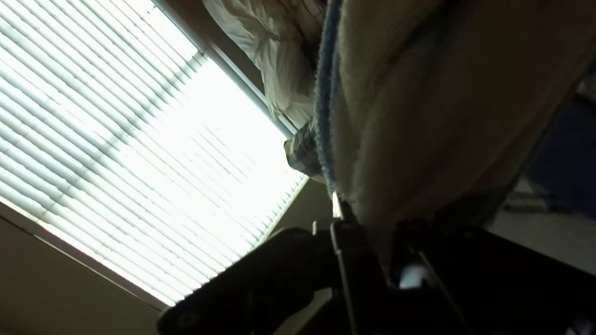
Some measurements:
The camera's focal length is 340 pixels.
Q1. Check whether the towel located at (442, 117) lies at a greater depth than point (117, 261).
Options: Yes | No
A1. No

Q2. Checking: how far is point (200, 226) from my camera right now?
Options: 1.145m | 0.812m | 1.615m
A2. 1.615m

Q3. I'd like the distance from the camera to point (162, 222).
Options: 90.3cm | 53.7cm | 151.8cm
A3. 151.8cm

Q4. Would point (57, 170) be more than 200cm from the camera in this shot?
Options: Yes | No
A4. No

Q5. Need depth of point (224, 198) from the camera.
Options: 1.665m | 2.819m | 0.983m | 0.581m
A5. 1.665m

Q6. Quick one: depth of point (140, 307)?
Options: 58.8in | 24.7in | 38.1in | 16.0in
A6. 58.8in

